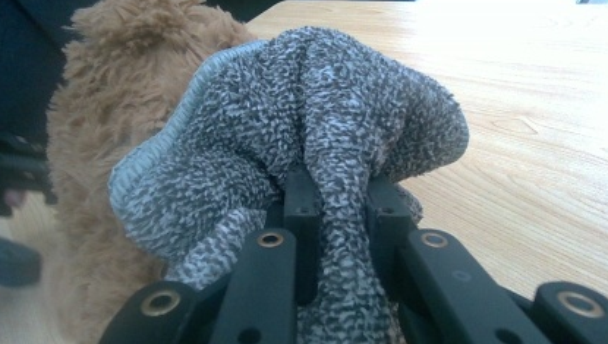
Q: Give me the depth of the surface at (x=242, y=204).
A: 9.4 centimeters
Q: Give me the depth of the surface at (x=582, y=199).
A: 19.0 centimeters
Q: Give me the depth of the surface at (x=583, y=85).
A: 25.4 centimeters
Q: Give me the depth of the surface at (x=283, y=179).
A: 9.7 centimeters
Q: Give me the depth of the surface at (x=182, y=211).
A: 9.1 centimeters
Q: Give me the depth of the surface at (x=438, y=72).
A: 31.6 centimeters
